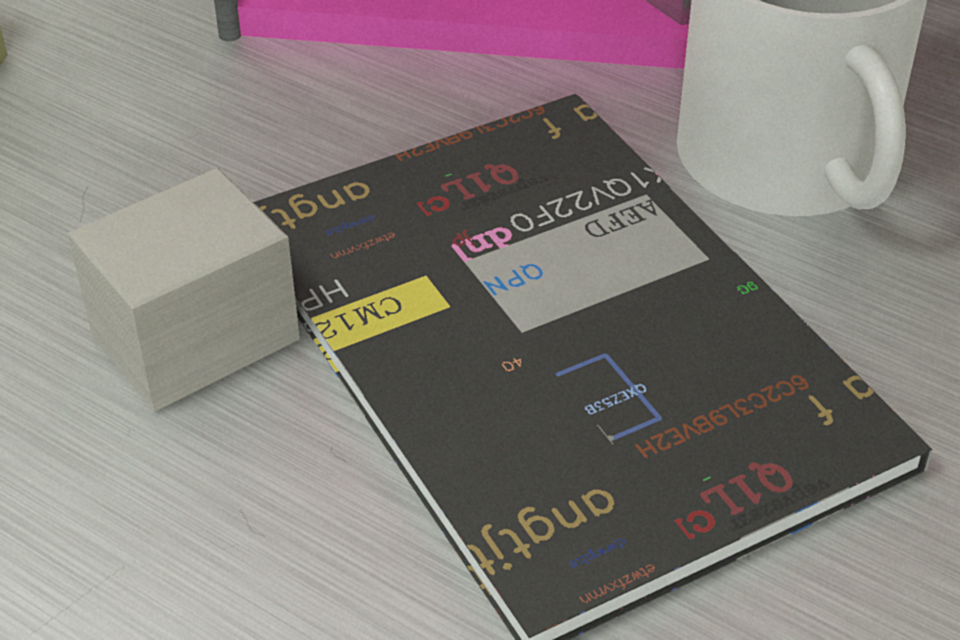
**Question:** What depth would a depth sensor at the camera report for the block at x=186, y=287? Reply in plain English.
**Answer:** About 20.4 in.

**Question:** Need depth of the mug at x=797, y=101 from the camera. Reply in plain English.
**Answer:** Its depth is about 22.9 in.

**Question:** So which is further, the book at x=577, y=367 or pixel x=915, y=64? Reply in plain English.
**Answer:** Pixel x=915, y=64 sits farther back.

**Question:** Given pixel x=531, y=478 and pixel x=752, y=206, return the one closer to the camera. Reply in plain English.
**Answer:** Pixel x=531, y=478 is the nearer one.

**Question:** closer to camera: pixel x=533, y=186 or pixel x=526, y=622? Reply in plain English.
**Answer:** Pixel x=526, y=622 is nearer.

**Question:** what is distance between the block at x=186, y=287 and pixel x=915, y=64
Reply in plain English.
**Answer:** Somewhere around 13.5 in.

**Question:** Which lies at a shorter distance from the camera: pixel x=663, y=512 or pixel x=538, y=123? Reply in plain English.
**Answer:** Pixel x=663, y=512 is in front.

